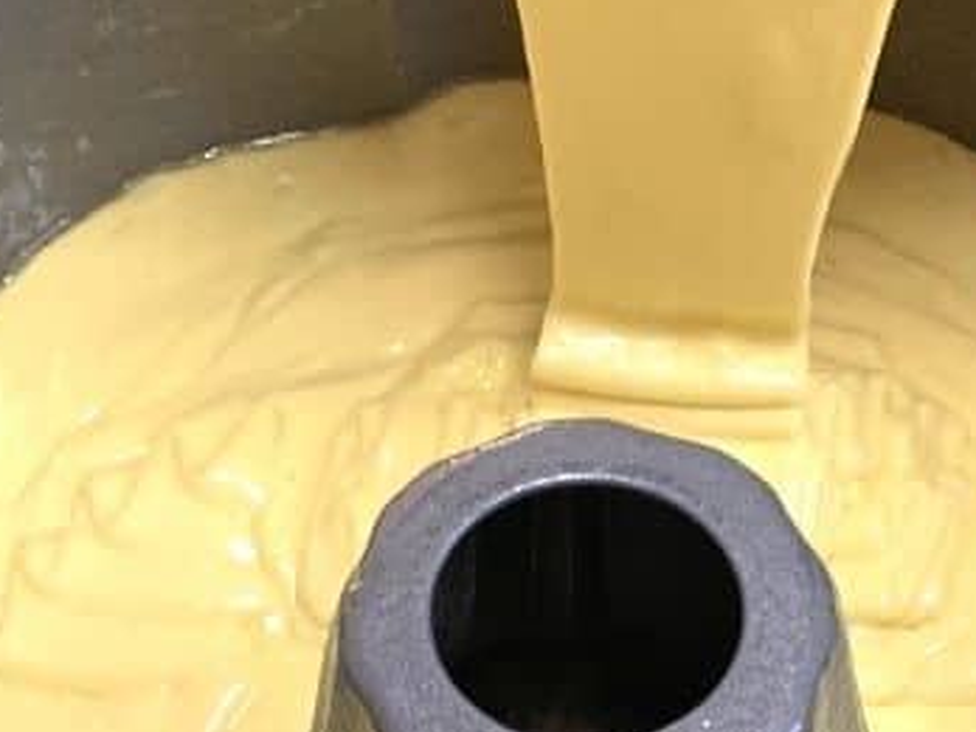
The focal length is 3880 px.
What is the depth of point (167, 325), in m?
0.43
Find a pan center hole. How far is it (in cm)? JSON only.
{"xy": [586, 615], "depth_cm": 37.7}
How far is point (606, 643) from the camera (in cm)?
38.1
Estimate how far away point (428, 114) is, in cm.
44.7
